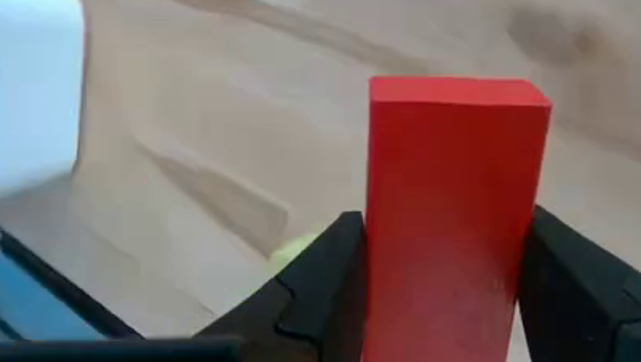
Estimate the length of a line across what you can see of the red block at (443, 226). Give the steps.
Real span ≈ 2.8 cm
Opposite edges: (366, 223), (524, 231)
Span in pixels = sqrt((524 - 366)^2 + (231 - 223)^2) = 158 px
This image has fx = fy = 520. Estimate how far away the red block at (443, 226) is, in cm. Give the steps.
Depth = focal length * real span / span in pixels = 520 * 2.8 / 158 = 9.2 cm
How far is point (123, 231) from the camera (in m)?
0.32
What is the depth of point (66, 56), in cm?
29.3
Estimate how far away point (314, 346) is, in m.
0.06
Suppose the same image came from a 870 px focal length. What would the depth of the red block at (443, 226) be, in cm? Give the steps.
Depth = focal length * real span / span in pixels = 870 * 2.8 / 158 = 15.4 cm
